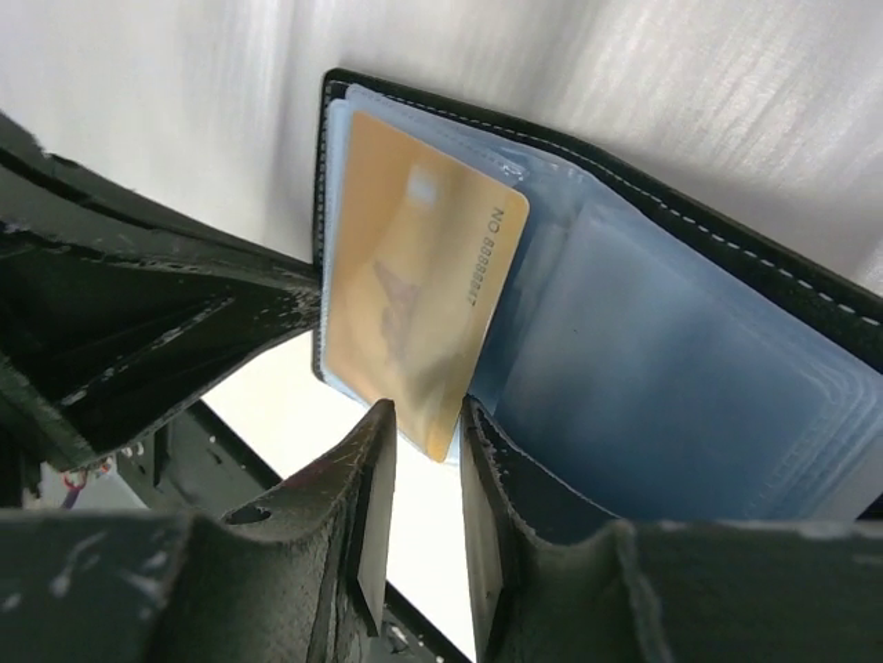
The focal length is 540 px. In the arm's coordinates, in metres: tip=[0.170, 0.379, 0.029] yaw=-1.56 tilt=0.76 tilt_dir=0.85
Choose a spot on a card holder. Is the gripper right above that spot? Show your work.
Card holder: pixel (685, 369)
Spot straight below the gripper: (432, 406)
Error right in the image ≈ 0.060 m
Error up in the image ≈ 0.026 m
Image right, in the arm's axes = (cos(yaw), sin(yaw)) = (cos(-1.56), sin(-1.56)) = (0.011, -1.000)
Image up, in the arm's axes = (-sin(yaw), cos(yaw)) = (1.000, 0.011)
Move = error right × image right + error up × image up = 0.060 × (0.011, -1.000) + 0.026 × (1.000, 0.011) = (0.027, -0.060) m
Target = tip + move = (0.170, 0.379) + (0.027, -0.060) = (0.197, 0.319) m
Distance to move = √(0.027² + (-0.060)²) = 0.066 m
Lined up (within 0.02 m)? 0.066 ≥ 0.02, so no
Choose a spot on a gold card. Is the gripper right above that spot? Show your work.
Gold card: pixel (431, 228)
Spot straight below the gripper: (432, 406)
Error right in the image ≈ 0.001 m
Error up in the image ≈ 0.049 m
Image right, in the arm's axes = (cos(yaw), sin(yaw)) = (cos(-1.56), sin(-1.56)) = (0.011, -1.000)
Image up, in the arm's axes = (-sin(yaw), cos(yaw)) = (1.000, 0.011)
Move = error right × image right + error up × image up = 0.001 × (0.011, -1.000) + 0.049 × (1.000, 0.011) = (0.049, 0.000) m
Target = tip + move = (0.170, 0.379) + (0.049, 0.000) = (0.219, 0.379) m
Distance to move = √(0.049² + 0.000²) = 0.049 m
Lined up (within 0.02 m)? 0.049 ≥ 0.02, so no
